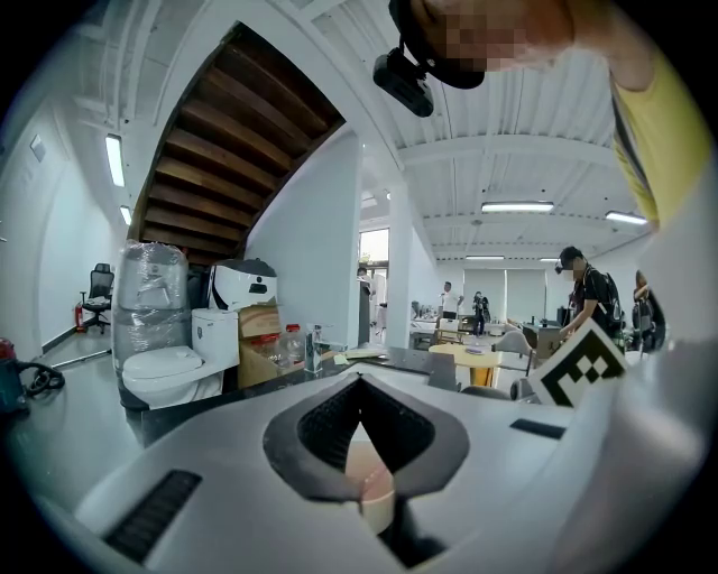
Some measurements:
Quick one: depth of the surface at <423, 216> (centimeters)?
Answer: 331.1cm
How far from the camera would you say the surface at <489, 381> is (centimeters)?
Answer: 130.3cm
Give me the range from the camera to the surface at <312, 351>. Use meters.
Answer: 0.547m
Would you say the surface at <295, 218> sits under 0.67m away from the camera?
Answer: no
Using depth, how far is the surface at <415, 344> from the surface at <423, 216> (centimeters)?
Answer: 261.1cm
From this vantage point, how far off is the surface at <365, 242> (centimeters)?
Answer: 499.6cm
